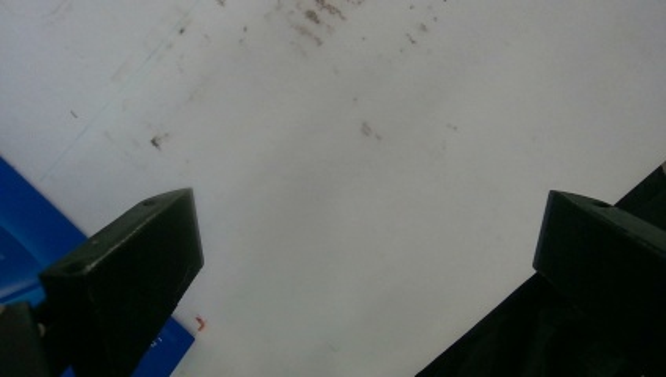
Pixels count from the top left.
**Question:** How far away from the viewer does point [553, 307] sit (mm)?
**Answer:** It's 367 mm away.

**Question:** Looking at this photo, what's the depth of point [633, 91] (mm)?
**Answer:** Maybe 229 mm.

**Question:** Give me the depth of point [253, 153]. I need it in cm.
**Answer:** The depth is 23.4 cm.

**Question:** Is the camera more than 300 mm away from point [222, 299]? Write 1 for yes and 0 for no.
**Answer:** 0

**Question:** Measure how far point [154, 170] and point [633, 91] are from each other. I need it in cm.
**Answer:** Roughly 33.2 cm.

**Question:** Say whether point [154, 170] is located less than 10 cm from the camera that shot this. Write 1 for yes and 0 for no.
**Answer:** 0

